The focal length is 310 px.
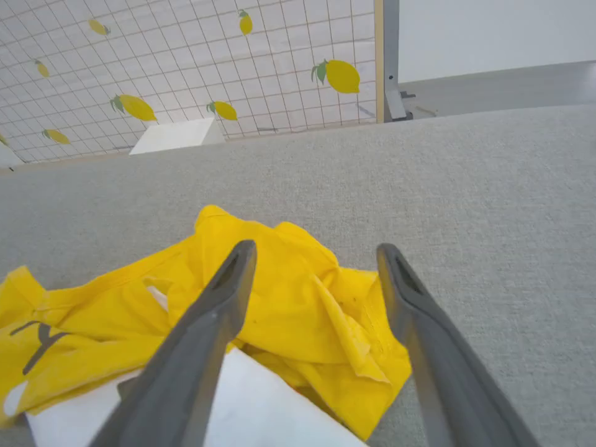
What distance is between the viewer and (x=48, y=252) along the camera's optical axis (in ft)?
0.937

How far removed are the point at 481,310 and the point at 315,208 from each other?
137mm

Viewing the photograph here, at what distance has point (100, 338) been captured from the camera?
0.175 m

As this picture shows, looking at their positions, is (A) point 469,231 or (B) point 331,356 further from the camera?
(A) point 469,231

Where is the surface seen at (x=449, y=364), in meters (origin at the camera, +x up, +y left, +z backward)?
(-0.030, -0.032, -0.064)

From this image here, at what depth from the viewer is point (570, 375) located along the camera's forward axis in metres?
0.147

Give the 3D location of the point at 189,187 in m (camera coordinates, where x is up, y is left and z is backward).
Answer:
(0.036, 0.110, -0.313)

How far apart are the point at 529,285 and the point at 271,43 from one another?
2.407 feet

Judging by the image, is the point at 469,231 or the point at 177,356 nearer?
the point at 177,356

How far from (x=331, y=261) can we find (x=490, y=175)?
16.4 centimetres

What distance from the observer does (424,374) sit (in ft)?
0.224

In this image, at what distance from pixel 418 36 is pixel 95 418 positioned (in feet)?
3.284

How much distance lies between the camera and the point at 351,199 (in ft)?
0.833

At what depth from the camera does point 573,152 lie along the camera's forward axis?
249 millimetres

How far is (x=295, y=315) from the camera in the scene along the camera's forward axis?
159 mm

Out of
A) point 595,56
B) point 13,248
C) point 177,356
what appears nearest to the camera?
point 177,356

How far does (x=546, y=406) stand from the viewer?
0.461 feet

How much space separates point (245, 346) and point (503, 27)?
101.9 cm

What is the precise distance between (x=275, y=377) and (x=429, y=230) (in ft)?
0.476

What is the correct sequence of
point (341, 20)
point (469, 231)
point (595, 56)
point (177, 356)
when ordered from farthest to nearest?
point (595, 56) > point (341, 20) > point (469, 231) > point (177, 356)

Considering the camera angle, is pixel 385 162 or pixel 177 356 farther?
pixel 385 162

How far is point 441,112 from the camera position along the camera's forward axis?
96.9 centimetres

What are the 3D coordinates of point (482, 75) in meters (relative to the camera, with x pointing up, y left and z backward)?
(0.436, -0.542, -0.879)
